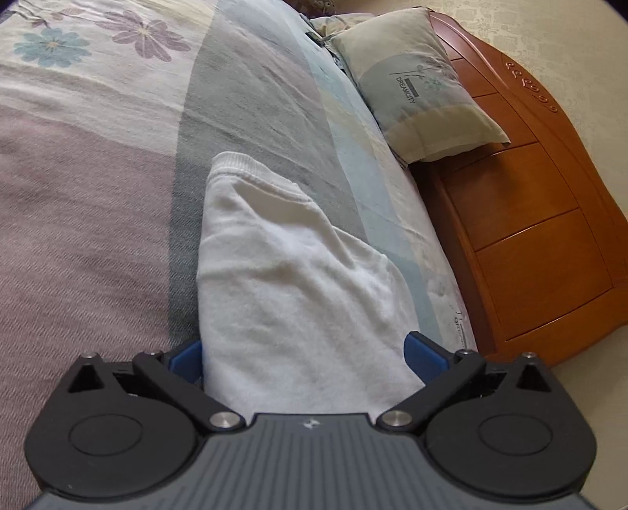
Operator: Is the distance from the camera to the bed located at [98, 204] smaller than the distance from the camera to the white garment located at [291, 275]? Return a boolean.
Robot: true
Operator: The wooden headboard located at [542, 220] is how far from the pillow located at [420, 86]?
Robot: Just about 0.510 m.
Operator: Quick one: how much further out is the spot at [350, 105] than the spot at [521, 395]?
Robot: Just about 0.558 m.
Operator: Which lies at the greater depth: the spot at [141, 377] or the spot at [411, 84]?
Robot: It's the spot at [411, 84].
